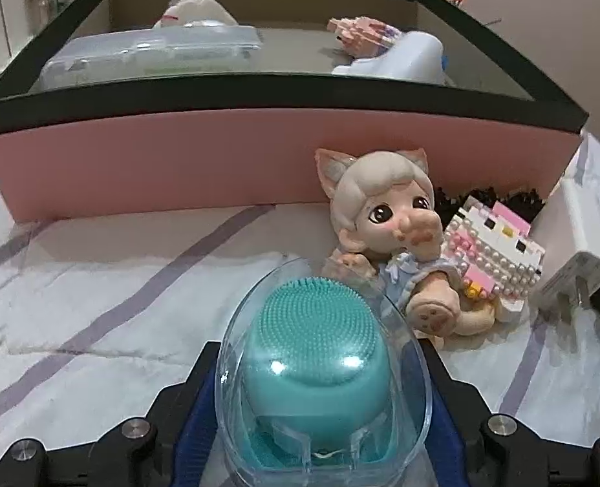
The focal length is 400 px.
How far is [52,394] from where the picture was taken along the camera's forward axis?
0.101 metres

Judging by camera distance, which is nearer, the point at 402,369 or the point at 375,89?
the point at 402,369

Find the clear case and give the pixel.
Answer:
[324, 462]

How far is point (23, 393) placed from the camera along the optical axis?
99mm

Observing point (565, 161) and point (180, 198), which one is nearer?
point (180, 198)

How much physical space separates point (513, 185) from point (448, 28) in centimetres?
16.9

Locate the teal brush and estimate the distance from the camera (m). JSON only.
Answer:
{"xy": [311, 352], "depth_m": 0.097}

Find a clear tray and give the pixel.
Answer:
(149, 49)

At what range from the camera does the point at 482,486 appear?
0.201 ft

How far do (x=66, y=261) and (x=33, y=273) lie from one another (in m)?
0.015

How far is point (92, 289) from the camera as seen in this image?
12.9 centimetres

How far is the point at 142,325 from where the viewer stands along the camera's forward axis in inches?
4.84

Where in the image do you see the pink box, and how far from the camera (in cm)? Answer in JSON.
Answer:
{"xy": [259, 165], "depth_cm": 15.0}

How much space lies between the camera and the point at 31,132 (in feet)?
0.382

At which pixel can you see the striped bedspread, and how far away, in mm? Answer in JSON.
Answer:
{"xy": [65, 340], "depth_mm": 114}

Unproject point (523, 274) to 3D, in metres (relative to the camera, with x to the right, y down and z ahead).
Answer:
(0.083, 0.011, 0.131)

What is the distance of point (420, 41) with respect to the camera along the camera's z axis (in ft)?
0.560

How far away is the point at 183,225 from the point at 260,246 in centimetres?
3.3

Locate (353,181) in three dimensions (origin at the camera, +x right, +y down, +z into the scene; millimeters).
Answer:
(18, -21, 134)

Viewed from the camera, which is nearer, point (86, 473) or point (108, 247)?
point (86, 473)

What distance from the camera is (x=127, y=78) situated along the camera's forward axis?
0.403ft

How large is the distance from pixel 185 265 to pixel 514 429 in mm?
118
